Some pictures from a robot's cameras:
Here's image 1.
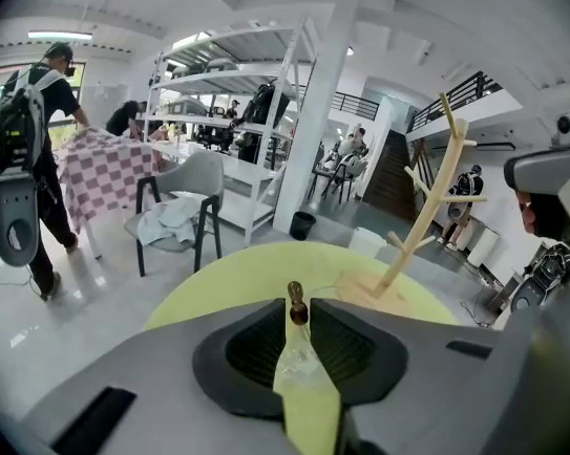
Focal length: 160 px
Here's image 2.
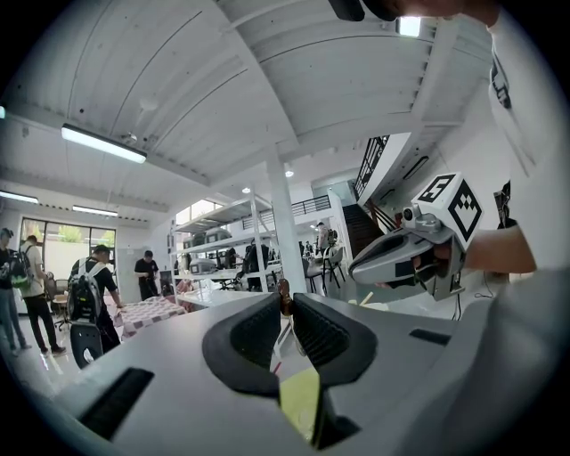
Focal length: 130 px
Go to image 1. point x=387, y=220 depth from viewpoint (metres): 2.50
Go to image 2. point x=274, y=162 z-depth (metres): 1.96
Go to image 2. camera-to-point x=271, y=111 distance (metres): 1.40
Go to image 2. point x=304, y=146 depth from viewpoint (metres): 1.90
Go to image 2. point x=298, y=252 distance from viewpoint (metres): 1.79
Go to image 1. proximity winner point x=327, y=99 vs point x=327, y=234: point x=327, y=99
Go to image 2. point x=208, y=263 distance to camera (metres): 1.97
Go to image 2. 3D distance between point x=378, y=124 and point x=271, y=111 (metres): 1.66
